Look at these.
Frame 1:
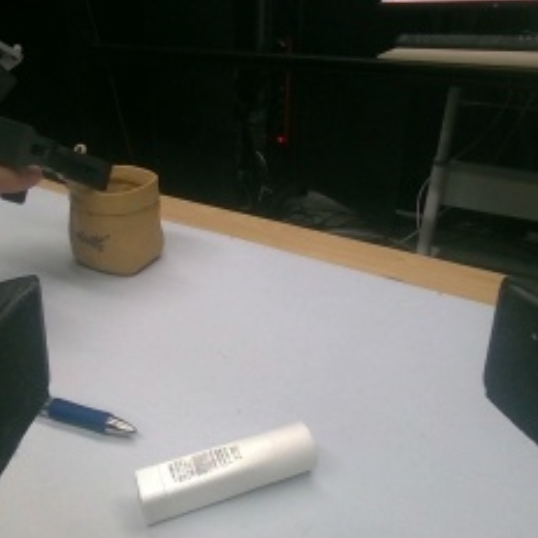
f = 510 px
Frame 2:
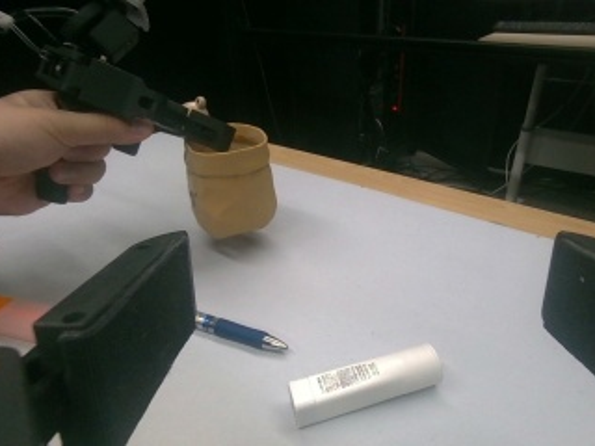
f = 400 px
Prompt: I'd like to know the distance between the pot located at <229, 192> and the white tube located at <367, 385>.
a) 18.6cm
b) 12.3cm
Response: a

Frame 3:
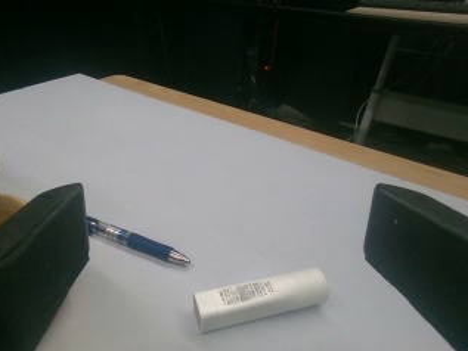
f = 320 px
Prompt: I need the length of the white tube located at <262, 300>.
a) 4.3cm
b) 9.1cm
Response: b

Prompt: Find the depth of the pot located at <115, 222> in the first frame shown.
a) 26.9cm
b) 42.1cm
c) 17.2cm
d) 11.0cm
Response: b

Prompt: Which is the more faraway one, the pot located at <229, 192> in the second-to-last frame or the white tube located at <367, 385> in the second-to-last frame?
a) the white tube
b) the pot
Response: b

